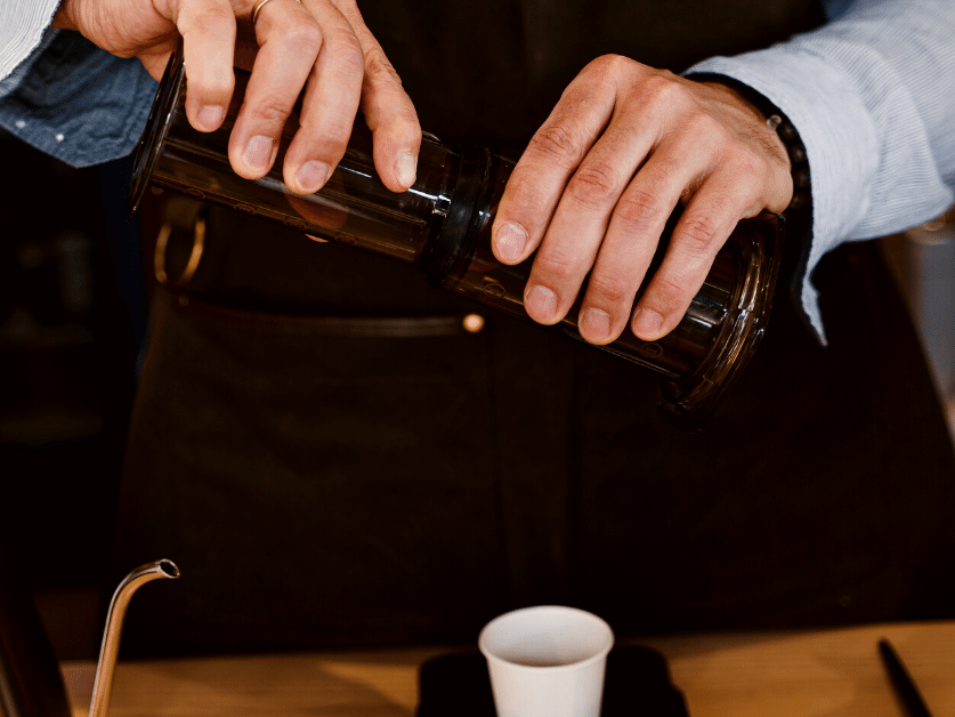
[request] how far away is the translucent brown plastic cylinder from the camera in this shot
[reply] 0.532 meters
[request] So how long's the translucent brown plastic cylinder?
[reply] 0.222 meters
